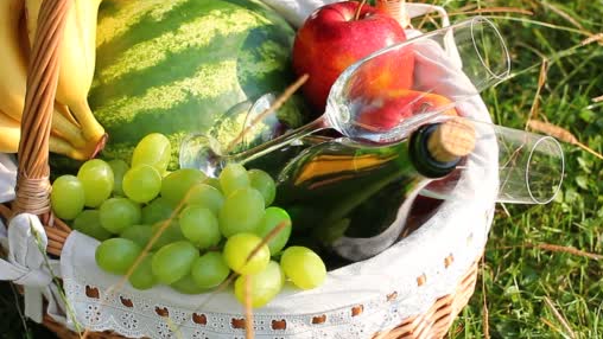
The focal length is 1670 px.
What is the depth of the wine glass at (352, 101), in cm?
104.8
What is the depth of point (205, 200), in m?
0.98
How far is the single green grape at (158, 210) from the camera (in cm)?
100.8
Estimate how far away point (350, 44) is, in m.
1.11
